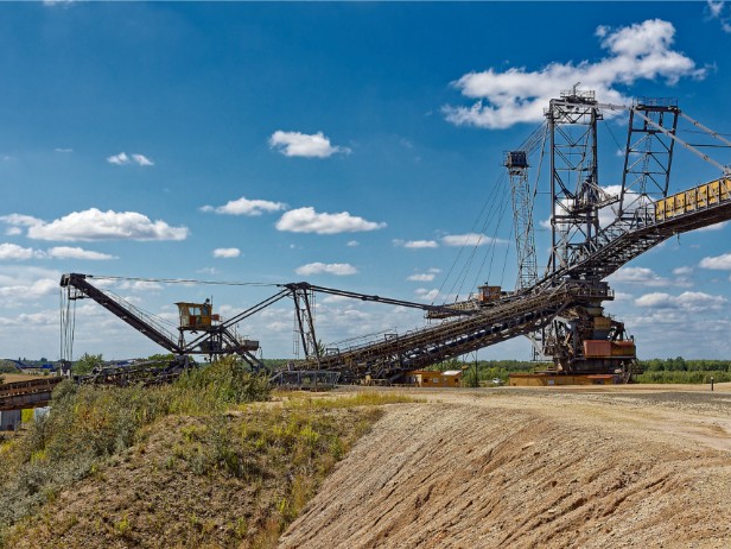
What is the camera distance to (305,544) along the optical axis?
2113 centimetres

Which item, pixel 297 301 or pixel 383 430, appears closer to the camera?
pixel 383 430

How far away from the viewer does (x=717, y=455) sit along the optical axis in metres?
13.3

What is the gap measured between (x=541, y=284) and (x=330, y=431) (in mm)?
36072

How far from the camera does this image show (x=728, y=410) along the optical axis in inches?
929

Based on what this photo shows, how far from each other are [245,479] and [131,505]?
12.9 ft

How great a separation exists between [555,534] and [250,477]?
51.9ft

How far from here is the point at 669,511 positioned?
36.0ft

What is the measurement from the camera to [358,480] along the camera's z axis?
23.7 metres

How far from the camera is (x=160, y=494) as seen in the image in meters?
24.4

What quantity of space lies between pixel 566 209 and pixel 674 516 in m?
51.2

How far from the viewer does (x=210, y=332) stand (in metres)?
55.6

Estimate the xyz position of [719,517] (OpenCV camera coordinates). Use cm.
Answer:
(494, 338, 1016)

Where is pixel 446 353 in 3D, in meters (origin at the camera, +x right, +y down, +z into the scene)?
(6.27, 6.10, 56.40)

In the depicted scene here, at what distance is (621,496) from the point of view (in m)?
12.3

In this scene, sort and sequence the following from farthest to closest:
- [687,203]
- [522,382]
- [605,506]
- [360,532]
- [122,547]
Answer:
[522,382] → [687,203] → [122,547] → [360,532] → [605,506]

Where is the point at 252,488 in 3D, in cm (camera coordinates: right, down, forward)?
(-391, 739, 2522)

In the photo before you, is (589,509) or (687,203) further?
(687,203)

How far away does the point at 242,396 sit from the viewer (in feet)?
122

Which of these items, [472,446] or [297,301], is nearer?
[472,446]

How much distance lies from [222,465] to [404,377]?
101 ft

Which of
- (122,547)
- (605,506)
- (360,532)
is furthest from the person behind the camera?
(122,547)

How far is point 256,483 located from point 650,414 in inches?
522
